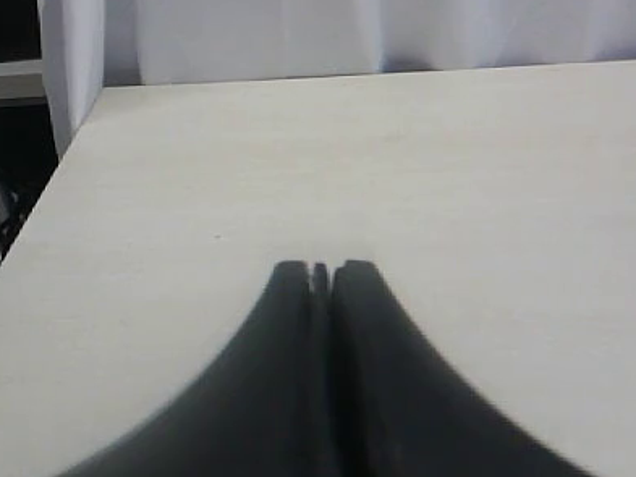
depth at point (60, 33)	0.609 m
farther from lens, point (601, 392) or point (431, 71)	point (431, 71)
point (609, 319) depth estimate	0.412 m
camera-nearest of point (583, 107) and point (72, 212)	point (72, 212)
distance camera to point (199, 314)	0.434 m
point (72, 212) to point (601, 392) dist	0.335 m
